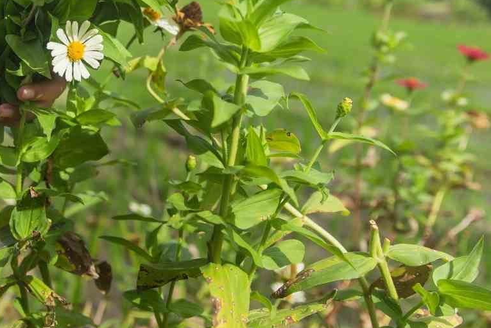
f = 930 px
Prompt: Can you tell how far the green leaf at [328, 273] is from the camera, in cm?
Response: 66.5 cm.

